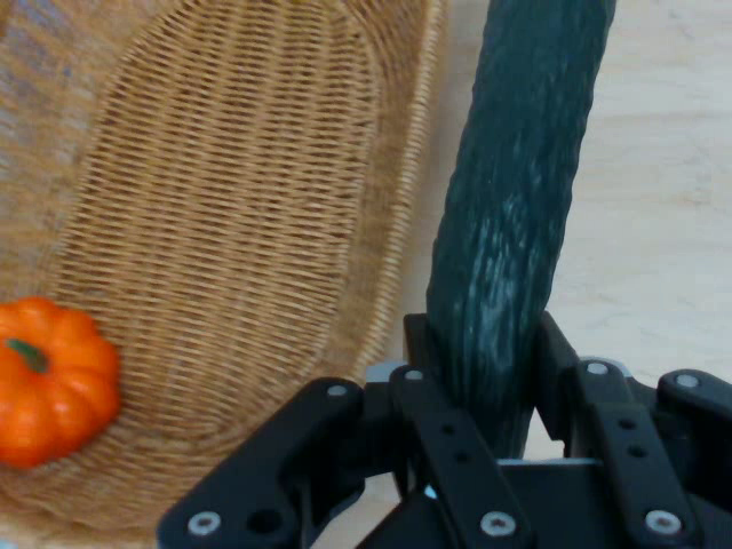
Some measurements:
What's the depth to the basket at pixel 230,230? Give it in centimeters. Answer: Depth: 37.8 centimeters.
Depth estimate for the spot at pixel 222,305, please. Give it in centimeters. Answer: I'd estimate 36.9 centimeters.
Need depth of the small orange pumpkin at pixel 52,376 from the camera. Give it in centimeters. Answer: It's roughly 32.9 centimeters from the lens.
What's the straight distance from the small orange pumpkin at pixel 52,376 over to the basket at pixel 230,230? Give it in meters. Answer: They're about 0.114 meters apart.
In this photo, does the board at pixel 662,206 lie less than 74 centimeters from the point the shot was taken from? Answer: yes
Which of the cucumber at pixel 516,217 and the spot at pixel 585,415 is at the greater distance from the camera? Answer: The cucumber at pixel 516,217 lies farther out.
